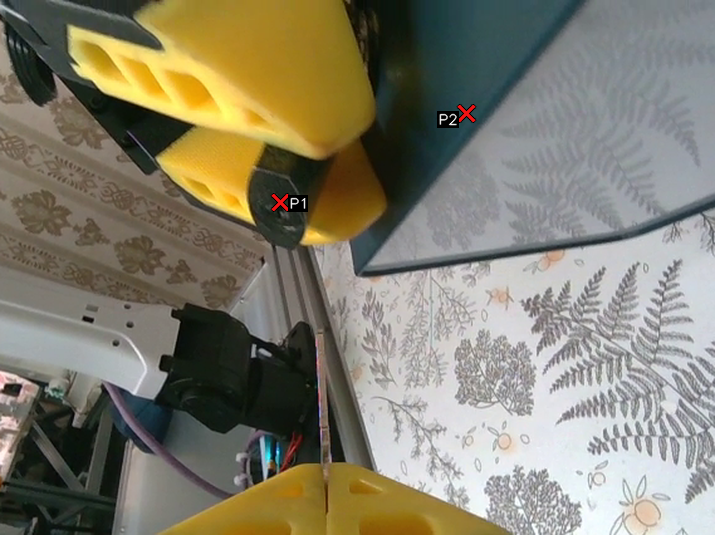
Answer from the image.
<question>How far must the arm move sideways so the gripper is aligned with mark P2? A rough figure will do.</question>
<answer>1 in to the right.</answer>
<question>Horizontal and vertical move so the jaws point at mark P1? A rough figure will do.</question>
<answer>0 in to the left, 2 in up.</answer>
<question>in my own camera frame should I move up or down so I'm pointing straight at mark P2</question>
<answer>Up.</answer>
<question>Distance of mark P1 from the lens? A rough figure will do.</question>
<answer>4 in.</answer>
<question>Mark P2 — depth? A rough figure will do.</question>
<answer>3 in.</answer>
